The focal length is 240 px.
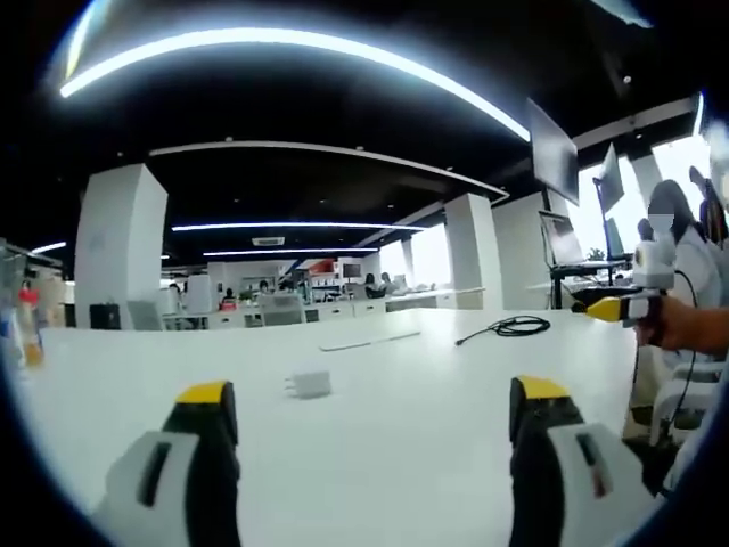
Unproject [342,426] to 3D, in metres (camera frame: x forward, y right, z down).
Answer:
(0.217, -0.029, 0.164)

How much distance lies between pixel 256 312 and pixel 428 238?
16.049 feet

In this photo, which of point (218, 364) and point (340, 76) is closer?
point (218, 364)

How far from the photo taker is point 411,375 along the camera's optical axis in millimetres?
356

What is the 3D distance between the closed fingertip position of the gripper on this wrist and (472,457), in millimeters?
130

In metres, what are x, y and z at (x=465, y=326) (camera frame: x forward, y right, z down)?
(0.689, 0.297, 0.166)

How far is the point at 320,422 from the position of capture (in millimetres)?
227

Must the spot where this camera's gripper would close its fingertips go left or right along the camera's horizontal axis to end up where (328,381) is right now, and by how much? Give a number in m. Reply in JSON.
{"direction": "left", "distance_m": 0.054}

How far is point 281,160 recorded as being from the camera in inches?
113.47

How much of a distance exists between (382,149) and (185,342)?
124.95 inches

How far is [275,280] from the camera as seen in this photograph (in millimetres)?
5845

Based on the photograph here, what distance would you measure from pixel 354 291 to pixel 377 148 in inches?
89.91

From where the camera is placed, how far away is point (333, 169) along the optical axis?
3.37 m

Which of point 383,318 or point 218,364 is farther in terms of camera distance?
point 383,318

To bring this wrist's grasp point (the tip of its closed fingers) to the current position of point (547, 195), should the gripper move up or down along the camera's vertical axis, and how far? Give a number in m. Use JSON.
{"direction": "up", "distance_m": 0.406}

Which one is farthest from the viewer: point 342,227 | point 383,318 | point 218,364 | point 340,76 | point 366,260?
point 366,260

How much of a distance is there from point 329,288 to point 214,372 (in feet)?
19.42

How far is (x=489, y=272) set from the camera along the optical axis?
4227 mm

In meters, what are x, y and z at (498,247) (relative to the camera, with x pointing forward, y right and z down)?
(4.916, 2.956, -0.565)

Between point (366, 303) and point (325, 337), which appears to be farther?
point (366, 303)

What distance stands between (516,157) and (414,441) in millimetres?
4378

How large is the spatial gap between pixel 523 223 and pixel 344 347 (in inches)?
202.36

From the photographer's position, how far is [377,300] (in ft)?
10.34

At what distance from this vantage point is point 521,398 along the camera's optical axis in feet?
0.24

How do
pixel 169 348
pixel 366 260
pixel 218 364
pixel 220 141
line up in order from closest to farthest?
pixel 218 364, pixel 169 348, pixel 220 141, pixel 366 260

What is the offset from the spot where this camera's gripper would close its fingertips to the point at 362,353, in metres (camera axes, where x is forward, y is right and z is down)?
(0.395, -0.012, 0.132)

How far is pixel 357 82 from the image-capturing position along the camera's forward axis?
1791 millimetres
